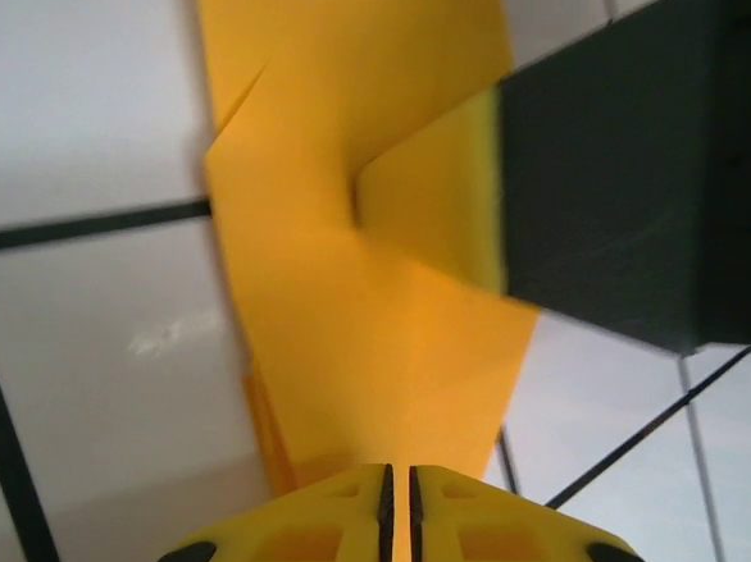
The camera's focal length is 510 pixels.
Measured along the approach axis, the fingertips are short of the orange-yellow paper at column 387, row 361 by 3 centimetres.
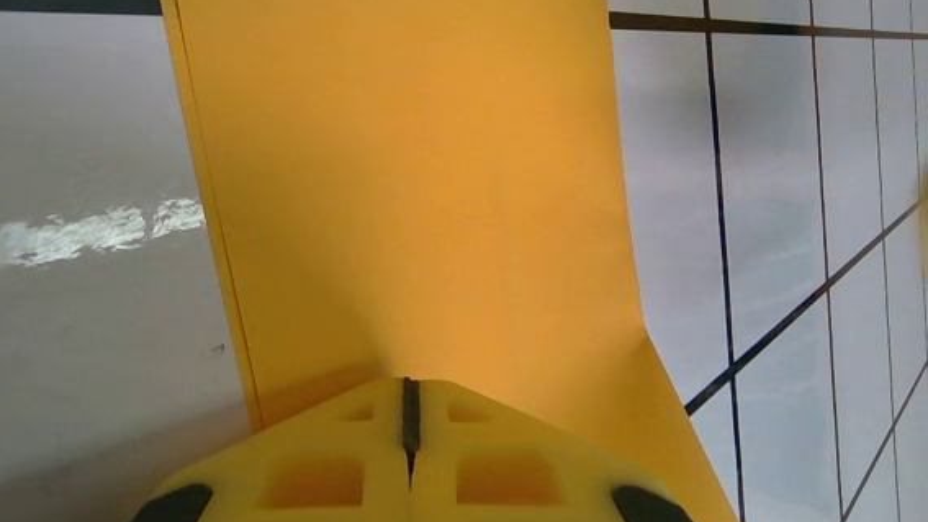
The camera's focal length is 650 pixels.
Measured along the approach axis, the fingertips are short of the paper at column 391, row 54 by 3 centimetres.
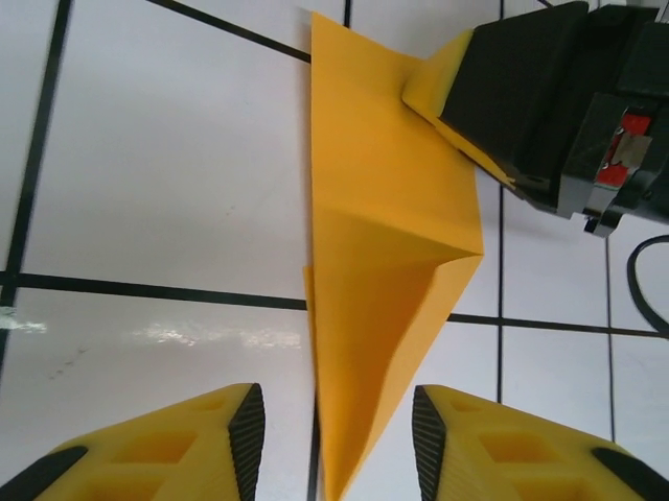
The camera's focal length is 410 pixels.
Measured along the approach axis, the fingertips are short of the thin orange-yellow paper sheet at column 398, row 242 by 10 centimetres.
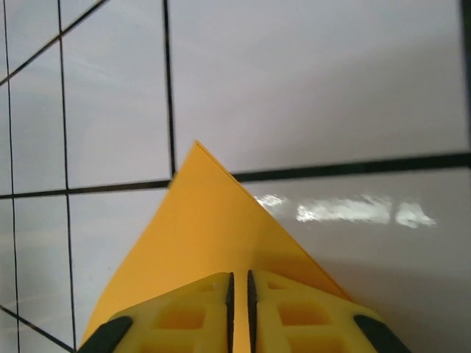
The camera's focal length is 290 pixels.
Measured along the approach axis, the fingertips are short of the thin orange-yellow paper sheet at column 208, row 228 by 2 centimetres.
